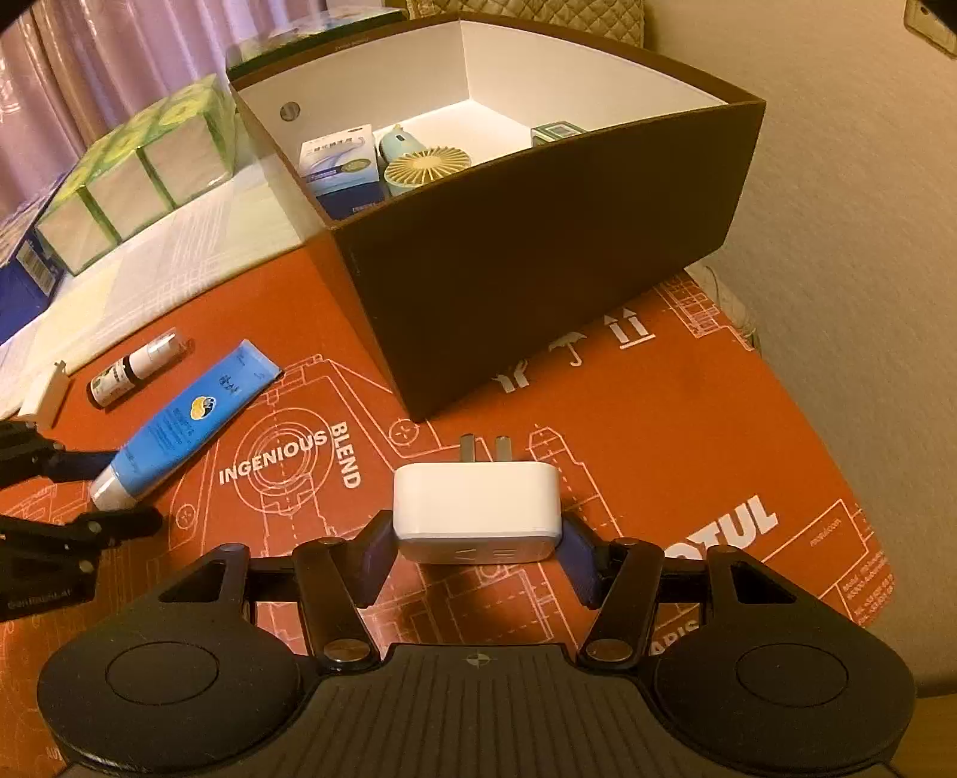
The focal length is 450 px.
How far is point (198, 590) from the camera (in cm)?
7.1
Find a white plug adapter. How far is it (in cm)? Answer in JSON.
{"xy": [466, 511], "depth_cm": 12.4}
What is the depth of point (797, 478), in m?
0.179
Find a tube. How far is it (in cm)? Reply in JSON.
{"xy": [217, 395], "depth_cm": 22.9}
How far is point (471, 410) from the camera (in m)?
0.217
